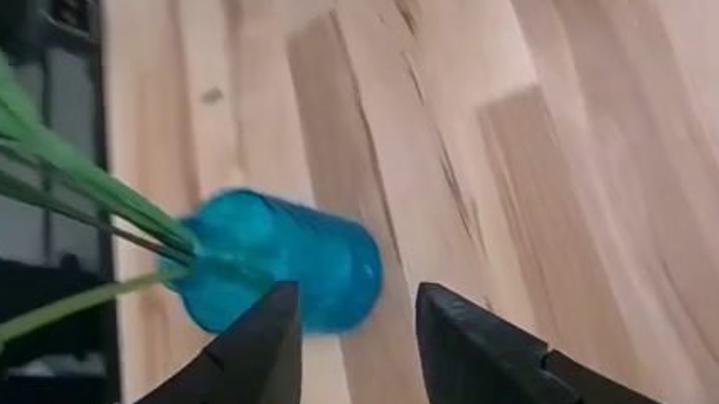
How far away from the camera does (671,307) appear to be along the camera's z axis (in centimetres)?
22.0

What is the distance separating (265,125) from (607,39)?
19.6 cm

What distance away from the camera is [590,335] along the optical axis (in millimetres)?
232

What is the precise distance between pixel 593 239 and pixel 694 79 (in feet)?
0.246

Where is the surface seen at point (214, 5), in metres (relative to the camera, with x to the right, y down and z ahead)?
(-0.107, -0.145, 0.395)

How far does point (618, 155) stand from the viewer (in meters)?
0.240

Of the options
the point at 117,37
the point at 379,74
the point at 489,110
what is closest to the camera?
the point at 489,110

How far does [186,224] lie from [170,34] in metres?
0.255

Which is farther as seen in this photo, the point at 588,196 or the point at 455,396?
the point at 588,196

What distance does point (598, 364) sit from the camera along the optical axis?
0.228 metres

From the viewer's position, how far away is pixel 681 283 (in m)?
0.219

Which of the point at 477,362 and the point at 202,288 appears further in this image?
the point at 202,288

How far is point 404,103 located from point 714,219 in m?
0.149

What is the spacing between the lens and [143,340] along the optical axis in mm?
367

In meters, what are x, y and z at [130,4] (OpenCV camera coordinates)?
(-0.197, -0.170, 0.453)

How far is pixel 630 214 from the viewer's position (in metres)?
0.233

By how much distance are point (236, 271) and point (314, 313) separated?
4.7cm

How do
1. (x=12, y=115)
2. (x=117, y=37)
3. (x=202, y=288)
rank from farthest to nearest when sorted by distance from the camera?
(x=117, y=37) > (x=202, y=288) > (x=12, y=115)

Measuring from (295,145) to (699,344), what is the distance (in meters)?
0.222

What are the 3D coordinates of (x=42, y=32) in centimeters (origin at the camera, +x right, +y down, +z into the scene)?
(-25.8, -13.8, 42.3)

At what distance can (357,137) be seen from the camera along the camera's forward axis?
309mm

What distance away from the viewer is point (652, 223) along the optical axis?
0.229m

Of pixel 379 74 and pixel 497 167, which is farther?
pixel 379 74
